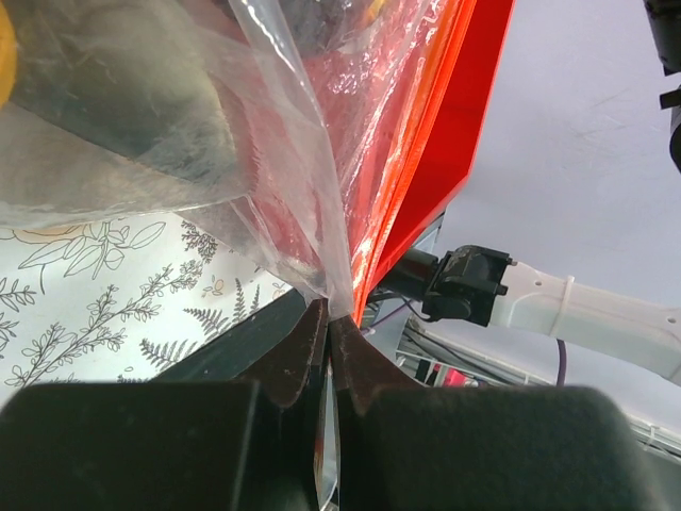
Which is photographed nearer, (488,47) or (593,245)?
(488,47)

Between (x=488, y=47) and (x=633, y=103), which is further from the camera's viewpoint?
(x=633, y=103)

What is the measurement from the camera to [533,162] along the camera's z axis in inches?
27.02

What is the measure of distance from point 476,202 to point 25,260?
28.23 inches

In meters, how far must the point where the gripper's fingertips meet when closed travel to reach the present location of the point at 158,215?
0.097

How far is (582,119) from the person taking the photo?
0.636 meters

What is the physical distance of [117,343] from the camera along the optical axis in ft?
0.640

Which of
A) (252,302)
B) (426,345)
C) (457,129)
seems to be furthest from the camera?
(426,345)

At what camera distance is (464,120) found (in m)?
0.408

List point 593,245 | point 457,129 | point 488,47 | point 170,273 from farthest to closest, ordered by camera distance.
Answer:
point 593,245, point 457,129, point 488,47, point 170,273

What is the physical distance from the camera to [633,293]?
2.241ft

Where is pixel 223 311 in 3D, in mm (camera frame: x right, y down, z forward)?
(-69, 33, 265)

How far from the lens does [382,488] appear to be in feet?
0.100

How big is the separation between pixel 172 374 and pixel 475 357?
756 mm

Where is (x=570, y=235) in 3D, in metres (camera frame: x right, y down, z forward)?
(0.403, -0.040, 0.698)

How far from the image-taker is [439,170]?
1.399 feet

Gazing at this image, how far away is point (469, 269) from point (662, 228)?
39.4 cm

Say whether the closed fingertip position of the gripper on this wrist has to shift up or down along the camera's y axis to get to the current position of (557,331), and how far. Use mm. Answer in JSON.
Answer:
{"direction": "down", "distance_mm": 59}

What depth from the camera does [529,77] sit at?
2.125ft

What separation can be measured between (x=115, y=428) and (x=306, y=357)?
2.44 inches

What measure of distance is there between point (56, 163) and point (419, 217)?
0.247 metres

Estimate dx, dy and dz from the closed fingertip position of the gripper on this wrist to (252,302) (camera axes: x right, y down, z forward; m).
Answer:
(-0.054, 0.012, 0.143)

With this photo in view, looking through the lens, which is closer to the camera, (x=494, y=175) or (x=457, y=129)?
(x=457, y=129)

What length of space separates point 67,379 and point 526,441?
19.8cm

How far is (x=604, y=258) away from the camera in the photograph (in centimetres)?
68.5

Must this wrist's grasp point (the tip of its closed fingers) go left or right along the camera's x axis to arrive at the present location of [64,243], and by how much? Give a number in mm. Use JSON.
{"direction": "left", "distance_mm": 100}

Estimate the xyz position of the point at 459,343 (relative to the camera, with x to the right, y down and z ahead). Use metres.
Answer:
(0.271, 0.179, 0.889)
